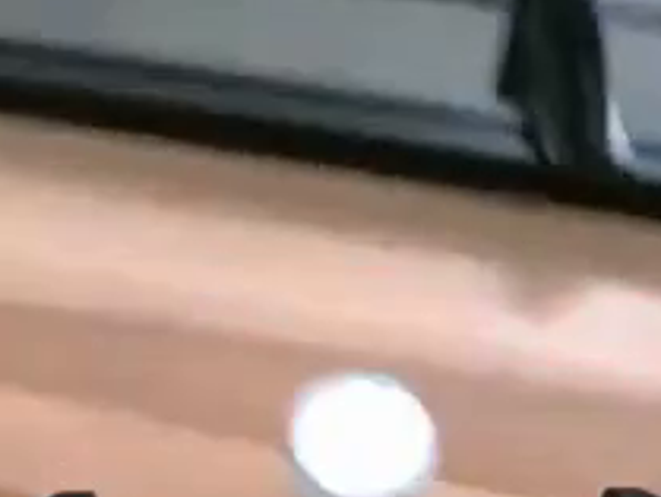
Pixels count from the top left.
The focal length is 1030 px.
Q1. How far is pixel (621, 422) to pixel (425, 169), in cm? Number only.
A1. 9.5

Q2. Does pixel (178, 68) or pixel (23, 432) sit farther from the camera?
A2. pixel (178, 68)

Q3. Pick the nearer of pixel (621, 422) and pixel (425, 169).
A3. pixel (621, 422)

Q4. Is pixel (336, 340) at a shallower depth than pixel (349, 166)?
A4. Yes.

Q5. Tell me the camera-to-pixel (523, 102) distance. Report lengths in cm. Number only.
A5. 30.4

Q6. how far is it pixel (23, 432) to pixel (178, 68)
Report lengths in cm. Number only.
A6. 13.0

